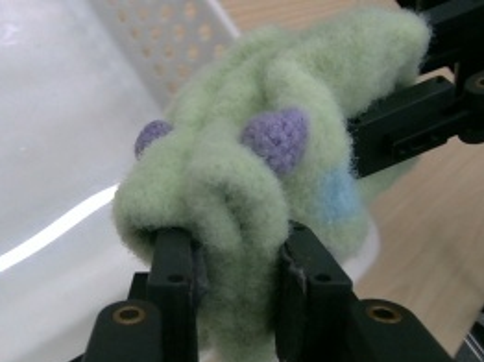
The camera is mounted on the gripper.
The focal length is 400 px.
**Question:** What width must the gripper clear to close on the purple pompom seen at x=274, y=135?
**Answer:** About 0.013 m.

